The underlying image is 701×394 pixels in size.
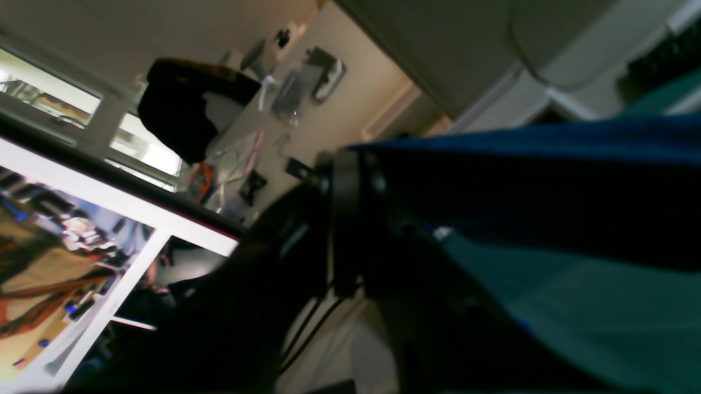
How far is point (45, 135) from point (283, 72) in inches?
40.24

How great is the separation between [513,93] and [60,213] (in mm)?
479

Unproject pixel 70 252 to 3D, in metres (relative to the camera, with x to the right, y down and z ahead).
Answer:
(-0.247, 0.049, 0.295)

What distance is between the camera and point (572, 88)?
15.32 inches

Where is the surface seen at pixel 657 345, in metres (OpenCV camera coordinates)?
(0.231, 0.112, 0.254)

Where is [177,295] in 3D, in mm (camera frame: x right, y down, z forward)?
(-178, 101, 346)

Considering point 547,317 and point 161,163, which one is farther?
point 161,163

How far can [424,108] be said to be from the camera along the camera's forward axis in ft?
1.644

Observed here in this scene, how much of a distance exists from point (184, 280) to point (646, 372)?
40.3 cm

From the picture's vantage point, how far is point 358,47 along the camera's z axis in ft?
2.803

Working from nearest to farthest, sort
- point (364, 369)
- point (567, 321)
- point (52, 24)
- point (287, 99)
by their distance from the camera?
1. point (567, 321)
2. point (364, 369)
3. point (287, 99)
4. point (52, 24)

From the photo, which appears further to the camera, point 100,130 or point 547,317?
point 100,130

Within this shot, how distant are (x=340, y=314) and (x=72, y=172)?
382 mm

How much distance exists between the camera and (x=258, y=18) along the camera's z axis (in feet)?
8.692

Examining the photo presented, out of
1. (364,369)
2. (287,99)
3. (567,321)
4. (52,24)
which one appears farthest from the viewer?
(52,24)

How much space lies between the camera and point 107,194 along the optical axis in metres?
0.283

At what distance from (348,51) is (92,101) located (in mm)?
2569

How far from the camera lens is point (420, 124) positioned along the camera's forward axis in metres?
0.503

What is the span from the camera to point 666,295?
0.262 metres

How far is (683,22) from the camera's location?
1.082 ft

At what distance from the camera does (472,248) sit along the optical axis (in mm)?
401

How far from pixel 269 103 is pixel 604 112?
103.1 centimetres

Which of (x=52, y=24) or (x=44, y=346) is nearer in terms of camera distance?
(x=44, y=346)
